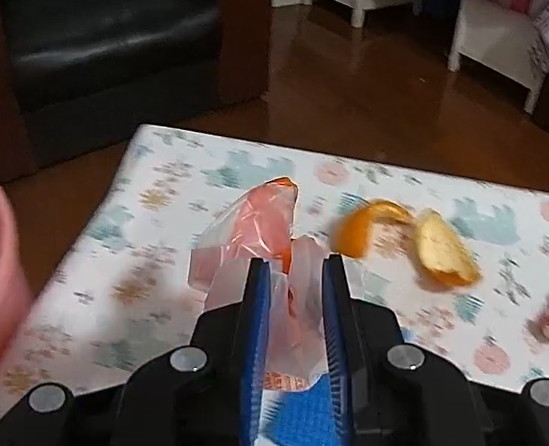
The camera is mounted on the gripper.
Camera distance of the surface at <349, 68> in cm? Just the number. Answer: 157.5
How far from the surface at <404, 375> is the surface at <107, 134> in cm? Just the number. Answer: 118.2
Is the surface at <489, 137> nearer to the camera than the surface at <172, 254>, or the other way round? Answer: surface at <172, 254>
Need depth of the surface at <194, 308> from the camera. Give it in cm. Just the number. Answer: 27.5
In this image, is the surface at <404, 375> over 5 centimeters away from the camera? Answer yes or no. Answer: yes
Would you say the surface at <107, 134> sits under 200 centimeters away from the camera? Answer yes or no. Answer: yes
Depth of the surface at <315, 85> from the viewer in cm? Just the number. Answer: 148.4
